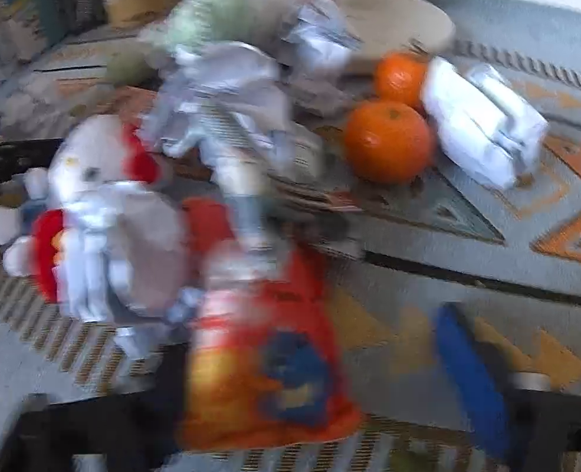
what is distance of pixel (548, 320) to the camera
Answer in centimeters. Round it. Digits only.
10
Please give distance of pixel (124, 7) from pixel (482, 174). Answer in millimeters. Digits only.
378
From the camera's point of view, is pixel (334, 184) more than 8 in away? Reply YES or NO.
NO
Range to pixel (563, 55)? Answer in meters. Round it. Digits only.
0.22
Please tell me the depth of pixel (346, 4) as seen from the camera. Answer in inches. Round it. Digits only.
10
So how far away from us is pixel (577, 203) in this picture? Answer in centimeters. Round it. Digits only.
13
